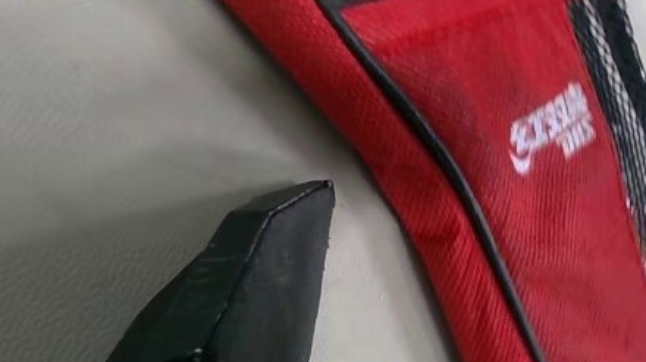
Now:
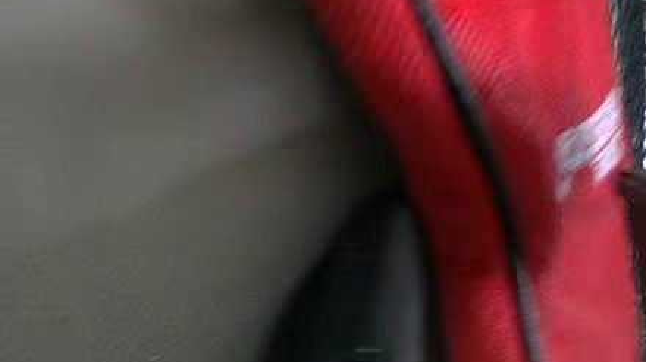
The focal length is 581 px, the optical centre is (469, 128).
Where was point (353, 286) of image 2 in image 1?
on the gripper
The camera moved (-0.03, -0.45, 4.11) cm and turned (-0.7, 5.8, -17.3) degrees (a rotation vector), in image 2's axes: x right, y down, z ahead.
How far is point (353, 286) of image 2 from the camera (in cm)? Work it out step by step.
Match in image 1: it moves with the camera, so can't triangulate
Depth by eye ≈ 7.8 cm
